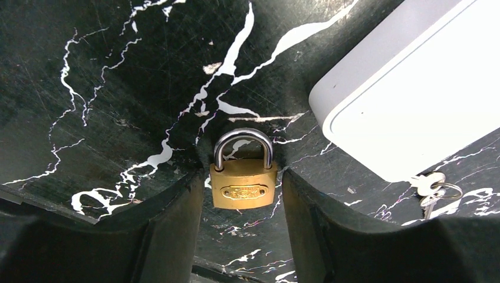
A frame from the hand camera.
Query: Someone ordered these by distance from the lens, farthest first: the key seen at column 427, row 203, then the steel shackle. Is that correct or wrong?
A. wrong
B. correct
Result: B
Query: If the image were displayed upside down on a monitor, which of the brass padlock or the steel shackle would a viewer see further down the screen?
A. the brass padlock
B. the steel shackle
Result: B
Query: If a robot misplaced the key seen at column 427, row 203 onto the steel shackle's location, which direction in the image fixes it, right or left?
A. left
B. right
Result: B
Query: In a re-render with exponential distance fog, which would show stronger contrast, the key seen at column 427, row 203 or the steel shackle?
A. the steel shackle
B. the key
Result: A
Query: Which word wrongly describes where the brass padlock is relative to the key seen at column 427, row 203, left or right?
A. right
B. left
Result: A
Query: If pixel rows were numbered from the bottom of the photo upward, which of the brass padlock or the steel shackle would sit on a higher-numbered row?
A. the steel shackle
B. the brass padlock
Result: A
